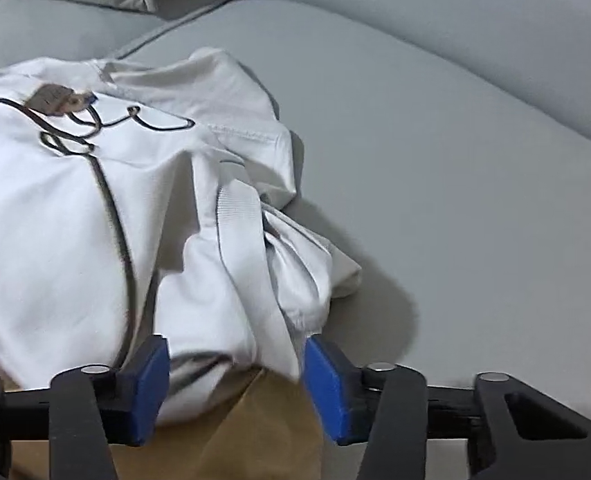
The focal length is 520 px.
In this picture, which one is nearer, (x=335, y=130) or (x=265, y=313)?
(x=265, y=313)

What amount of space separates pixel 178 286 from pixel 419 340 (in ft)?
0.49

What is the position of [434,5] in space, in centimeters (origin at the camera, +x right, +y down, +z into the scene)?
(15.3, -24.6, 49.5)

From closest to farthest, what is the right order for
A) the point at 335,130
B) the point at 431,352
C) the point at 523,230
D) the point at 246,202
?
the point at 246,202 < the point at 431,352 < the point at 523,230 < the point at 335,130

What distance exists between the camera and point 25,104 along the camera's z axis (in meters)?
0.29

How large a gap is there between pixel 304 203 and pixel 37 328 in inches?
8.28

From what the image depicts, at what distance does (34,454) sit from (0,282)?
72mm

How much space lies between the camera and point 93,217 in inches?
7.82

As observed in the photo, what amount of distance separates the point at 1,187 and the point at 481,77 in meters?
0.46

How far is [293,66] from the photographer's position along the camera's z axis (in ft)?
1.52

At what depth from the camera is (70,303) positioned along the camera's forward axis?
0.18 m

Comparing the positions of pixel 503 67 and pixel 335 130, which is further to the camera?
pixel 503 67

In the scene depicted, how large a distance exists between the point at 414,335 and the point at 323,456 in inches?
3.66

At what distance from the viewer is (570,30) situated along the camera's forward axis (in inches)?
16.64

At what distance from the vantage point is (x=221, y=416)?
19.3cm

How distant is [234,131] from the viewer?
0.39m

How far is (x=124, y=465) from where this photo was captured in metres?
0.18

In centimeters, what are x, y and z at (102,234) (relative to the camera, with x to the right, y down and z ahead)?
(-7.7, -0.2, 19.7)

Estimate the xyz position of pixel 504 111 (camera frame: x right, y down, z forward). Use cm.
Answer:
(19.7, -11.7, 44.2)

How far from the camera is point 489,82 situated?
1.575ft

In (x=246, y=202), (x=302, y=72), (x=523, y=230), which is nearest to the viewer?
(x=246, y=202)

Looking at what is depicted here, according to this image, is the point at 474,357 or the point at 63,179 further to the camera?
the point at 474,357

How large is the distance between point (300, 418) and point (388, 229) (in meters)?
0.16
